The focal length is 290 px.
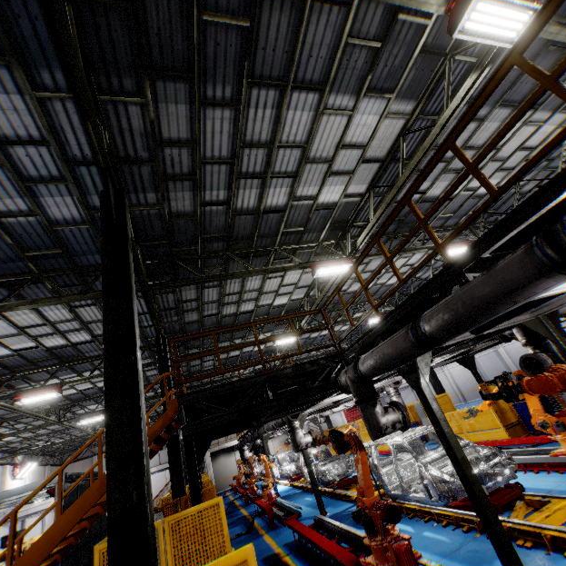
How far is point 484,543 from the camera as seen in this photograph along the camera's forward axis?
217 inches

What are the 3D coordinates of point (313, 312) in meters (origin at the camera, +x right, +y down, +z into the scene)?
(0.84, 0.80, 8.01)

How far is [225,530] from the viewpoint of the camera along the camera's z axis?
4916 millimetres

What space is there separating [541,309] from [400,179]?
189 inches

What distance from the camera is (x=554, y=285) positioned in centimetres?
279

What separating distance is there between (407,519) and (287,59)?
11.5 m

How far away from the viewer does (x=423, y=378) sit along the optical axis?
519 centimetres

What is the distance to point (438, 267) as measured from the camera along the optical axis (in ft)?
62.4

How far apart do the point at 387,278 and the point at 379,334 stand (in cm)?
1293

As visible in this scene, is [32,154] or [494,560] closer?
[494,560]

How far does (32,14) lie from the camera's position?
4268 millimetres

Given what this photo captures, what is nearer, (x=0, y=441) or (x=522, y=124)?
(x=522, y=124)

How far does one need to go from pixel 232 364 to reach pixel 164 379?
647 inches

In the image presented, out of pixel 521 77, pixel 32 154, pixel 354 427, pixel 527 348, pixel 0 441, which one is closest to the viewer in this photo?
pixel 32 154

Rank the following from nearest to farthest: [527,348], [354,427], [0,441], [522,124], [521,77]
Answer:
[527,348] → [521,77] → [522,124] → [354,427] → [0,441]

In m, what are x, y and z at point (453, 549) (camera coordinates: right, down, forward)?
(3.31, 5.17, 5.69)

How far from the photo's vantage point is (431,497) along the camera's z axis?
6.88 m

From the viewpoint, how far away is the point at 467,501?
6.62 m

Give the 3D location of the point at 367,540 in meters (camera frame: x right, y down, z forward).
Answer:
(1.54, 4.70, 5.35)

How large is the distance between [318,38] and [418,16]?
85.2 inches

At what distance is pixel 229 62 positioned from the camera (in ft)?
18.3

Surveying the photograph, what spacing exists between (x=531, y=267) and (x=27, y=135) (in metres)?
8.28

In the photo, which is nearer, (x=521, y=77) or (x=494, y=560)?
(x=494, y=560)
